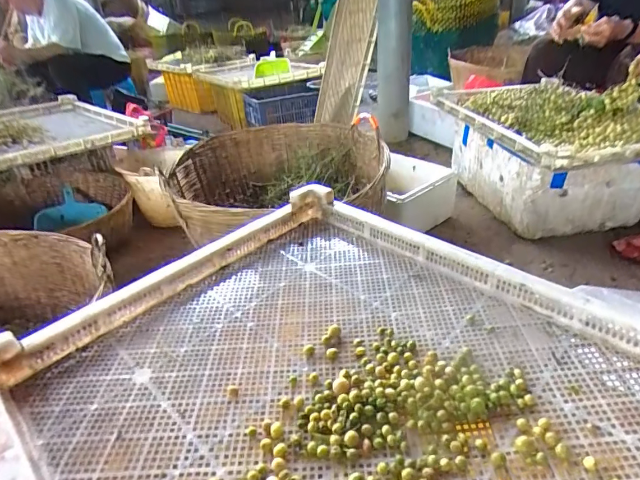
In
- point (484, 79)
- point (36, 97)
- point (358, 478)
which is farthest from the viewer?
point (484, 79)

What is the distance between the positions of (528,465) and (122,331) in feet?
1.759

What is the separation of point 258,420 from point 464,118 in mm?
1482

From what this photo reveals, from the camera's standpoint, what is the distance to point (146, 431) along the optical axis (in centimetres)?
46.6

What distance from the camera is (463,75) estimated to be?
2503 mm

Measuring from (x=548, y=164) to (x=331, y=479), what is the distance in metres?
1.051

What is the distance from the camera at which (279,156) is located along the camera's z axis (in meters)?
1.325

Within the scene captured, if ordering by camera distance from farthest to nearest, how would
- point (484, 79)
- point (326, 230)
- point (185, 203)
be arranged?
1. point (484, 79)
2. point (185, 203)
3. point (326, 230)

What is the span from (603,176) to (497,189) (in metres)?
0.348

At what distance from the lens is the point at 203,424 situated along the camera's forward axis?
469mm

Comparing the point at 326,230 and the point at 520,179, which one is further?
the point at 520,179

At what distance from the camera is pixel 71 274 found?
3.074 feet

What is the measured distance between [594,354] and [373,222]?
39.6 centimetres

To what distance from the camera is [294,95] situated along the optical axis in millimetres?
2191

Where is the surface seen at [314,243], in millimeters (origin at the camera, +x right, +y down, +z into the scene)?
(-9, 6, 780)

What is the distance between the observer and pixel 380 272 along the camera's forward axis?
68.1cm

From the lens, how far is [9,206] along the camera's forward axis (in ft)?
4.864

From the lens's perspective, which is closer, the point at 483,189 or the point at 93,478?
the point at 93,478

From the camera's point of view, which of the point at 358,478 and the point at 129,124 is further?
the point at 129,124

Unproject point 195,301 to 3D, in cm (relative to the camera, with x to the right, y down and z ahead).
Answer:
(-19.4, 9.6, 65.2)

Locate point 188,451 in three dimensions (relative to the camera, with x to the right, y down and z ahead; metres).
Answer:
(-0.139, 0.225, 0.443)

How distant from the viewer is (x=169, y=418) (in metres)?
0.478

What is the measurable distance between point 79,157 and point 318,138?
2.911 feet
